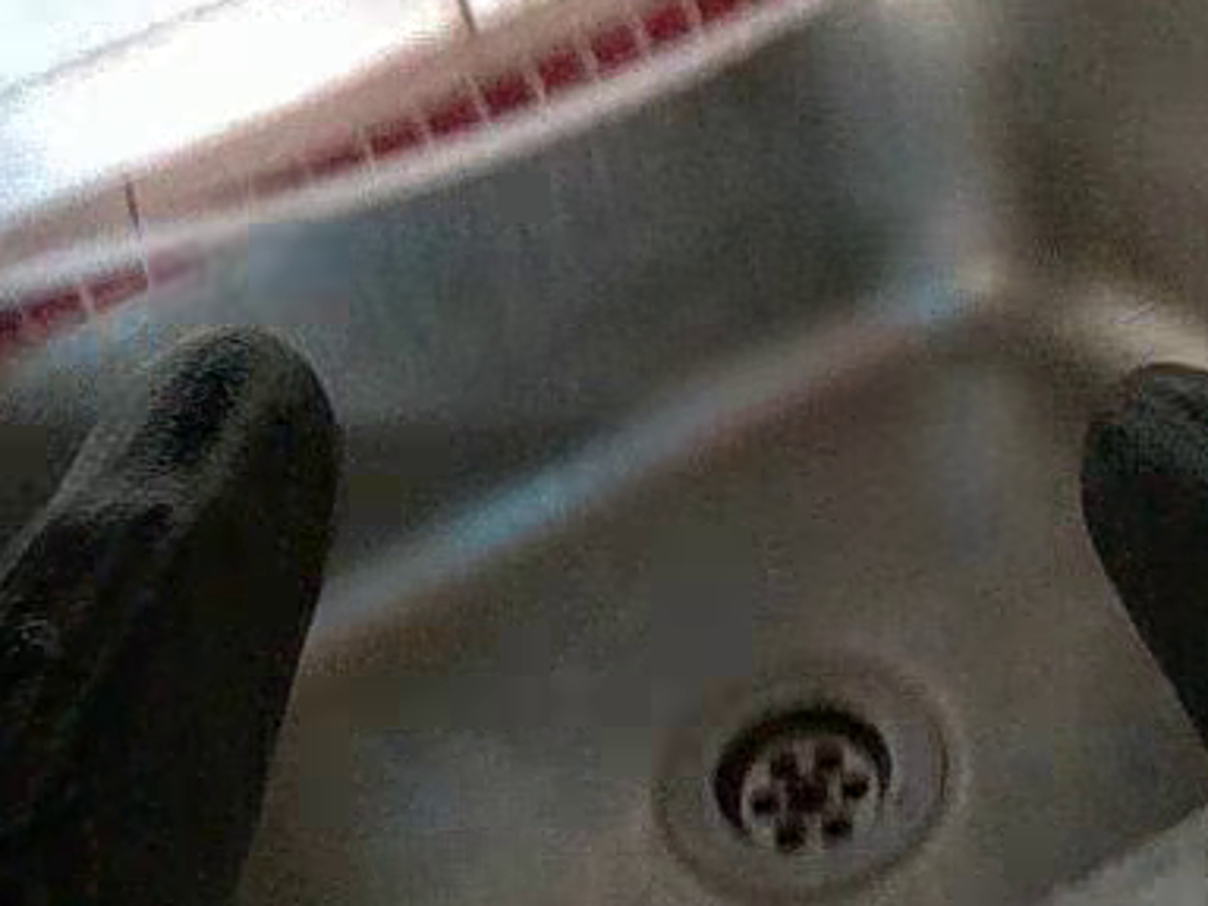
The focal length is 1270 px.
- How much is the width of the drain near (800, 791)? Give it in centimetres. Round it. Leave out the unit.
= 8
